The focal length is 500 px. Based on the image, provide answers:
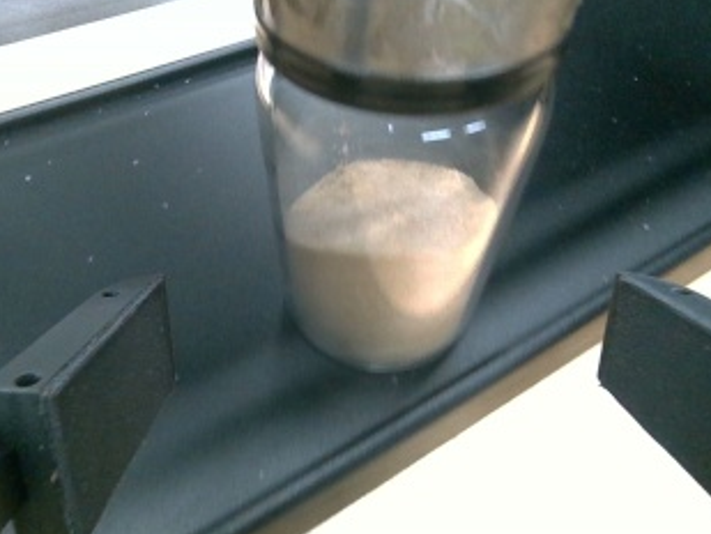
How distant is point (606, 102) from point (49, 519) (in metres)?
0.237

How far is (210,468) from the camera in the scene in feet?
0.419

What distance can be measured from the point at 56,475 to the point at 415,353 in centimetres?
9.5

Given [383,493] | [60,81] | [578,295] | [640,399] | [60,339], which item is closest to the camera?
[60,339]

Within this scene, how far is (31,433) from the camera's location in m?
0.059

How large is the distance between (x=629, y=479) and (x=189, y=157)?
0.181 metres

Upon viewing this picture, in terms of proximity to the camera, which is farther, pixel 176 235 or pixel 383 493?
pixel 176 235

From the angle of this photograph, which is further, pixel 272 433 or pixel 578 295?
pixel 578 295

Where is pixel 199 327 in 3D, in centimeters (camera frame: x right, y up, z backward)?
(-4.8, -1.9, -15.2)

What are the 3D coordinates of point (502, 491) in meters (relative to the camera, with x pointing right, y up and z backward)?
(0.038, -0.058, -0.130)

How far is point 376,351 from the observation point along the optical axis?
0.137 metres

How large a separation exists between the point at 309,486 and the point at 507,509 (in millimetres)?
50

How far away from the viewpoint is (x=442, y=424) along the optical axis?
0.451ft

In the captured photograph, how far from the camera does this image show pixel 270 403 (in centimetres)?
13.8

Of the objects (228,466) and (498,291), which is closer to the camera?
(228,466)

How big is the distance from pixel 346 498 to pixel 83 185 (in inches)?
5.84

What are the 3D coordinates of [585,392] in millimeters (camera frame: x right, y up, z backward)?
(67, -36, -148)

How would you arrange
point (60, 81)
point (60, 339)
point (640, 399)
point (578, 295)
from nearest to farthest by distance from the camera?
1. point (60, 339)
2. point (640, 399)
3. point (578, 295)
4. point (60, 81)

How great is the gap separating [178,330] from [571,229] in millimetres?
133

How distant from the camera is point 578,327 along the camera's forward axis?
0.151 m

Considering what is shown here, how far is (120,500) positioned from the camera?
4.82 inches

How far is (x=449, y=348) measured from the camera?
0.146 m

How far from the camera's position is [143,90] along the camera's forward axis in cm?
21.9
